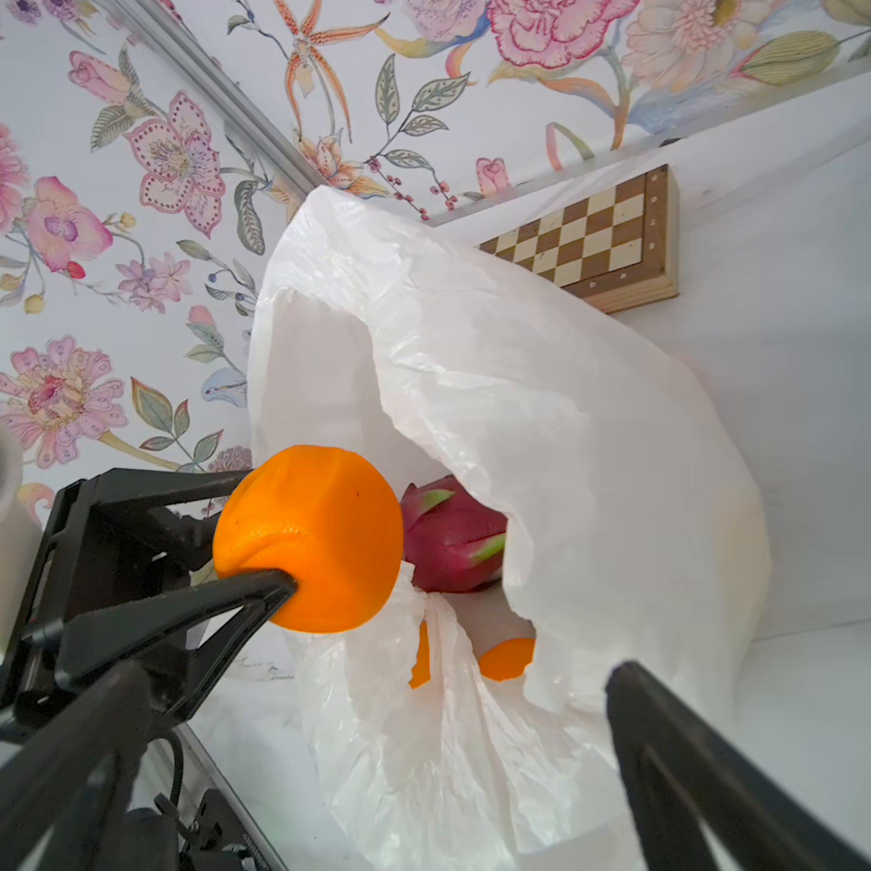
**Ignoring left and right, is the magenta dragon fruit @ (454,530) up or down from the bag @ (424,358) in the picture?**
Down

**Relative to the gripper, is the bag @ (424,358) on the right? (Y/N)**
Y

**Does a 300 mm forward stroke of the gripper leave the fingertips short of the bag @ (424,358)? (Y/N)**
N

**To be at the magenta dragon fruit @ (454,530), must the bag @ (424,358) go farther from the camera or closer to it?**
Farther

